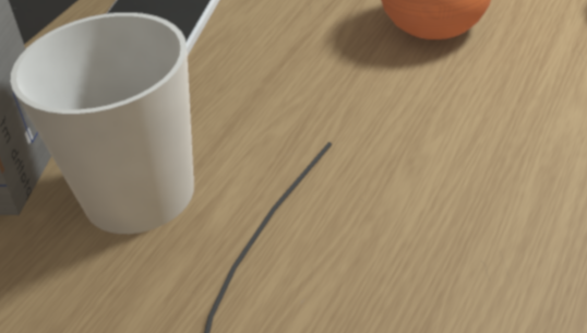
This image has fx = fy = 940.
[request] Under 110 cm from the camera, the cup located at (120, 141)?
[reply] Yes
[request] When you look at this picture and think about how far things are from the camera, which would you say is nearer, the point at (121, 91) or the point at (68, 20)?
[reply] The point at (121, 91) is closer.
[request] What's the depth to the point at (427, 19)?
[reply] 60.5 cm from the camera.
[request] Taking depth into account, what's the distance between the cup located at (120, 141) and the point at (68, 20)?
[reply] Around 27.2 cm.
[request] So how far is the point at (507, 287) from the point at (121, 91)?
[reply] My estimate is 24.6 cm.
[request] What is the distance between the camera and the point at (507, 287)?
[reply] 46.9 cm from the camera.
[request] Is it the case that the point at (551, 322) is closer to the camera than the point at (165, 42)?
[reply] Yes
